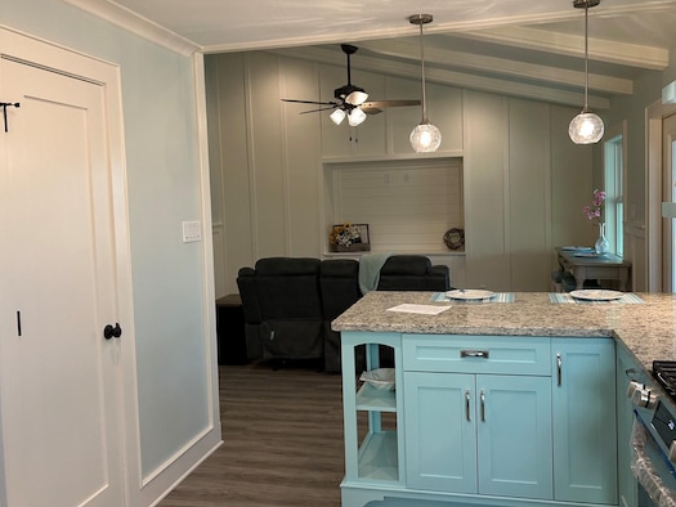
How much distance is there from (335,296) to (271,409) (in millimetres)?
1080

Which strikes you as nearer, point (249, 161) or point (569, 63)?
point (569, 63)

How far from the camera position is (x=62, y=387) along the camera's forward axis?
2.52 metres

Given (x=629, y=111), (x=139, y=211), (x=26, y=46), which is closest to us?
(x=26, y=46)

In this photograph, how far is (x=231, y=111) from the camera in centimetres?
762

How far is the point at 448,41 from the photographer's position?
531 centimetres

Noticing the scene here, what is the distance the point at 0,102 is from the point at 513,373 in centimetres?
221

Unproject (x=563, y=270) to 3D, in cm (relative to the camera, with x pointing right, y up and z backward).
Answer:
(232, -18, -634)

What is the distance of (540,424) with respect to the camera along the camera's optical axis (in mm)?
2604

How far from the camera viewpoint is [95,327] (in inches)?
106

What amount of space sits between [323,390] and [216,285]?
133 inches

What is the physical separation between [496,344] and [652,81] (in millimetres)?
2685

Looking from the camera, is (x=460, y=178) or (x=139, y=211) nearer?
(x=139, y=211)

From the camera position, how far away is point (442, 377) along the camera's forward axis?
2690mm

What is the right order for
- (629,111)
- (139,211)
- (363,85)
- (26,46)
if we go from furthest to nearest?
(363,85) → (629,111) → (139,211) → (26,46)

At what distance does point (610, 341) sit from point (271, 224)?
5.57 metres

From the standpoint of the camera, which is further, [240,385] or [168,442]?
[240,385]

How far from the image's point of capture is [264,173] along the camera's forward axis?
762 centimetres

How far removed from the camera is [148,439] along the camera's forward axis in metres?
3.09

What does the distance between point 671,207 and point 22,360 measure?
2.80 m

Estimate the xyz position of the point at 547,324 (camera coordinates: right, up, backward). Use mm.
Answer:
(873, -297, -2570)

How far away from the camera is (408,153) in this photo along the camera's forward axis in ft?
23.8

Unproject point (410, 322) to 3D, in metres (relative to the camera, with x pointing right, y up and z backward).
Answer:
(0.32, -0.30, -2.72)
